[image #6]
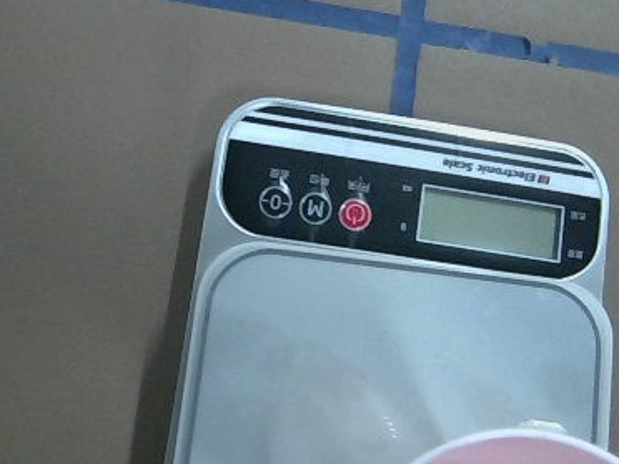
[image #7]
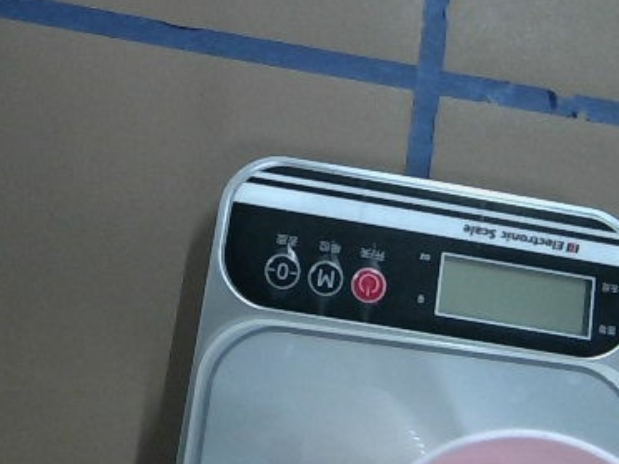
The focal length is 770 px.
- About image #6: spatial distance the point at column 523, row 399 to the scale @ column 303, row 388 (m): 0.08
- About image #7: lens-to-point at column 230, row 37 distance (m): 0.29
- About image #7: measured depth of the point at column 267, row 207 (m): 0.26
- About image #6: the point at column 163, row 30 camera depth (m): 0.30
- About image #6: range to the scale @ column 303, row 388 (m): 0.26
